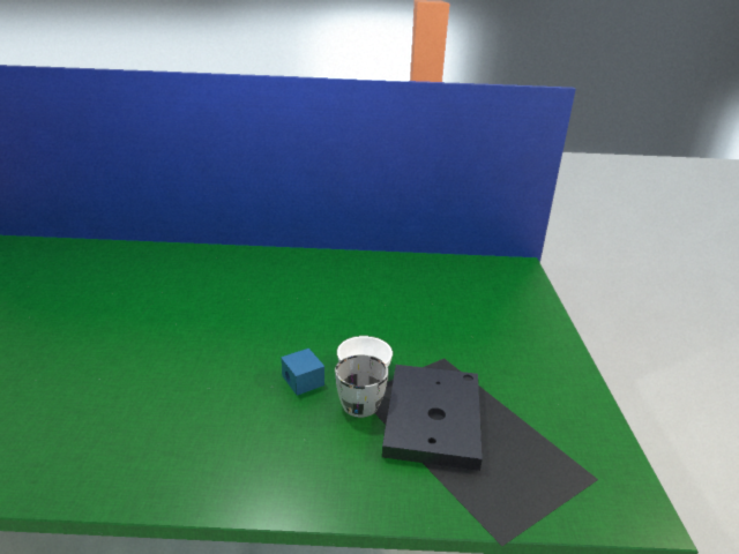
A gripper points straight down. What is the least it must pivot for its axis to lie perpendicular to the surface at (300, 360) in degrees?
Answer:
0 degrees
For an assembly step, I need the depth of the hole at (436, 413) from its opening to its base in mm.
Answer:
14 millimetres
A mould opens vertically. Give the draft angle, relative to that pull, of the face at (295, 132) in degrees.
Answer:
0 degrees
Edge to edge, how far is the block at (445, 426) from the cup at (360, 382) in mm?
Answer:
13 millimetres
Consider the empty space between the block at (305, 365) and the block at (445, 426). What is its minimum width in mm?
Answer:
130 millimetres
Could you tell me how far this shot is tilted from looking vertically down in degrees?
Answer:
62 degrees
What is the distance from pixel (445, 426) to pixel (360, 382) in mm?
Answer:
185 millimetres
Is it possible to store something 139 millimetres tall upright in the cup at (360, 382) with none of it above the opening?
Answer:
nope
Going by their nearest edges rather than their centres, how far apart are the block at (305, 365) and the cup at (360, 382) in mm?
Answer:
43 millimetres
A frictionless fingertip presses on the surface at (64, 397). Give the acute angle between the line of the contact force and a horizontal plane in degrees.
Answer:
90 degrees
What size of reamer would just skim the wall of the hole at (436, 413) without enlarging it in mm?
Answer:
31 millimetres
